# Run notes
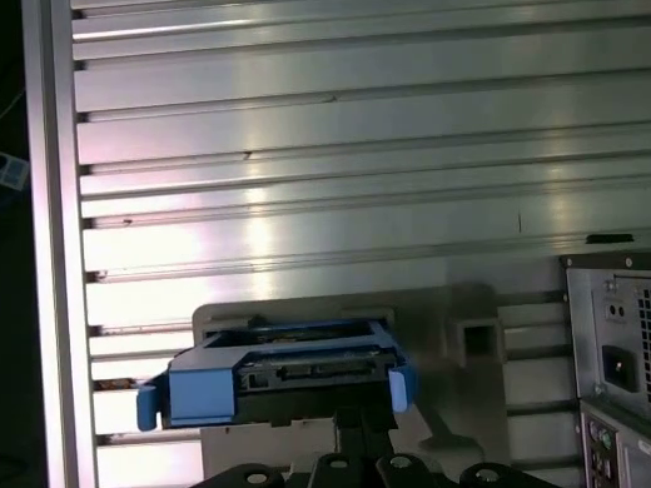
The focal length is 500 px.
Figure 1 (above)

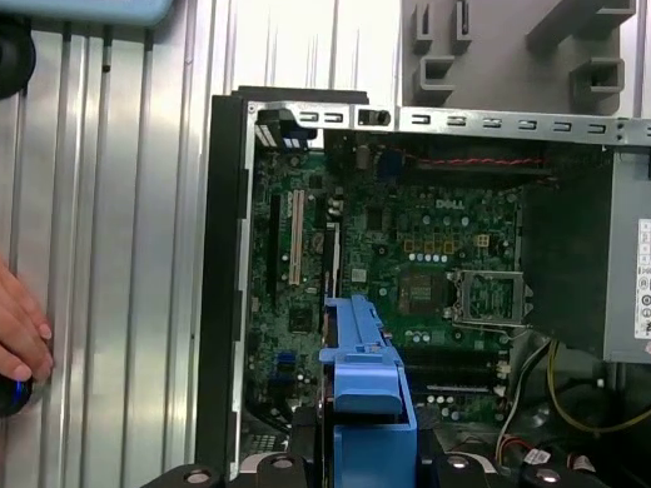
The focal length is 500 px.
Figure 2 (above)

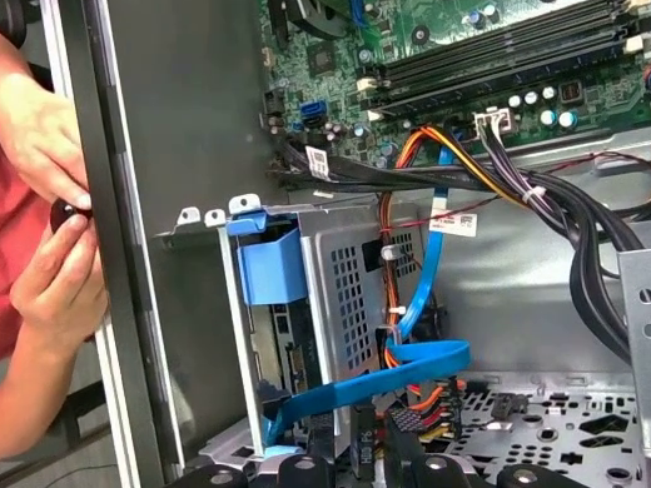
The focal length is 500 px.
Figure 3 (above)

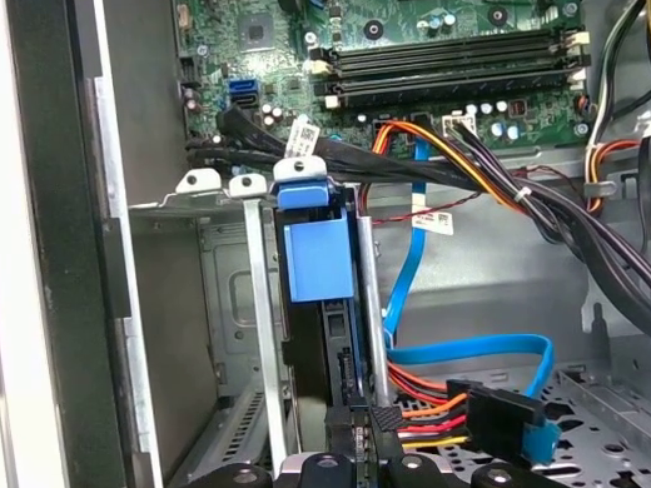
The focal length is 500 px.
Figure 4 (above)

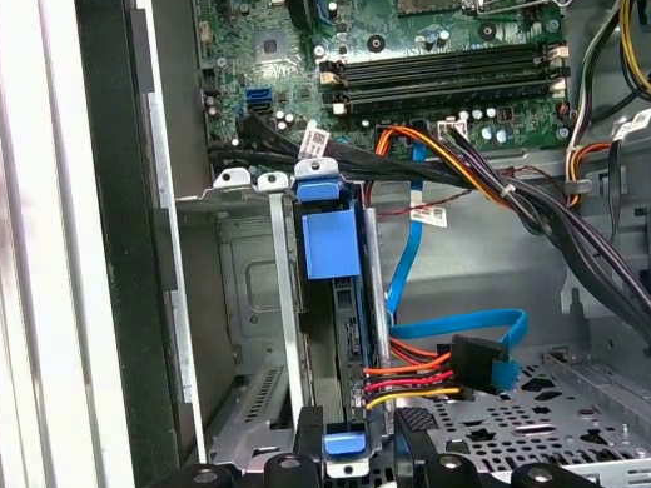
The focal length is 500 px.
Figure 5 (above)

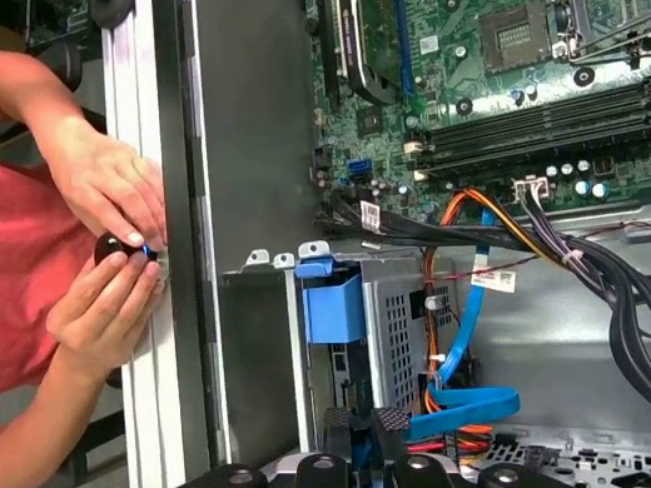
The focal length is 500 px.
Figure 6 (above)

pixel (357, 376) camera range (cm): 23.6
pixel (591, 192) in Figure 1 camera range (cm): 36.1
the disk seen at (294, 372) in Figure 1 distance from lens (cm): 20.8
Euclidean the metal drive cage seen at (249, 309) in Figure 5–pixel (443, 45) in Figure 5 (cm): 22.6
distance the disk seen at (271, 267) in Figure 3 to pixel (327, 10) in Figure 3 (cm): 17.5
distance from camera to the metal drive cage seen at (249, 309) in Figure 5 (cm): 35.7
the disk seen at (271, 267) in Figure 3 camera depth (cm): 21.2
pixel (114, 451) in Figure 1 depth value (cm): 36.3
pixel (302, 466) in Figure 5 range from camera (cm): 11.2
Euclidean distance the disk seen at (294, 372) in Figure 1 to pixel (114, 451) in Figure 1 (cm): 23.2
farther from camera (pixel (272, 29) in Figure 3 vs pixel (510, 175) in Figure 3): pixel (272, 29) in Figure 3
